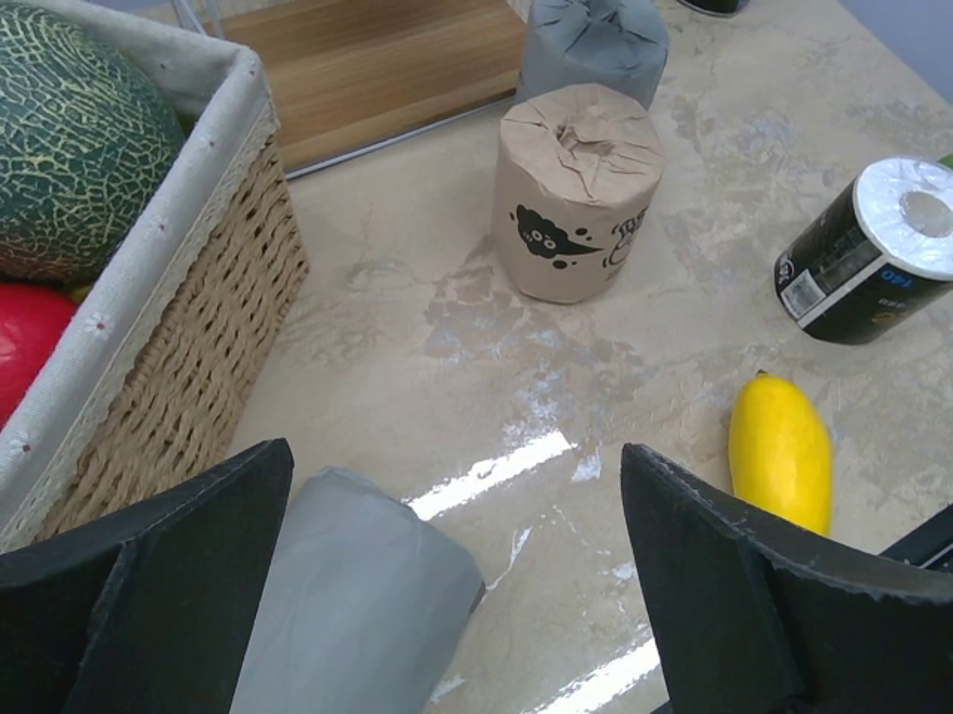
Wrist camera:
Straight-line check: does the green fruit near column 91, row 134 lie within 40cm of the fingertips? Return a boolean.
Answer: True
Seen in this image, does the gripper lie left or right of the tan printed roll near column 581, row 162?
Answer: left
What lateral direction should the gripper take to retreat from the grey paper towel roll near column 611, row 43?
Answer: left
Against the green fruit near column 91, row 134, is the tan printed roll near column 581, row 162 nearer to or farther from the camera? Reply closer or farther.
Answer: farther
To get the tan printed roll near column 581, row 162 to the grey paper towel roll near column 611, row 43, which way does it have to go in the frame: down or up?
Answer: up
